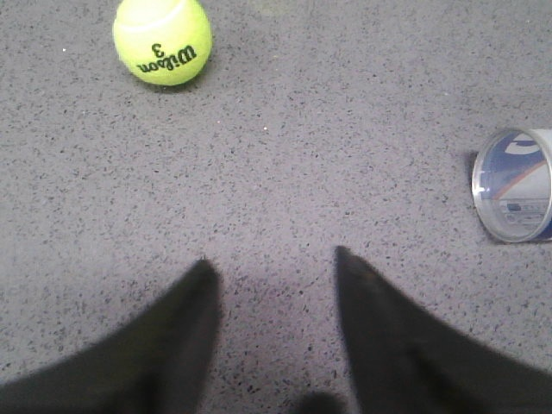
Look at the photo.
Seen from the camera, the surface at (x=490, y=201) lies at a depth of 313 mm.
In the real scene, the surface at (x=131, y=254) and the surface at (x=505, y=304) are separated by 245 mm, point to point.
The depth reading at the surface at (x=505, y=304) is 281 mm.
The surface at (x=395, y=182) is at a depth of 317 mm.
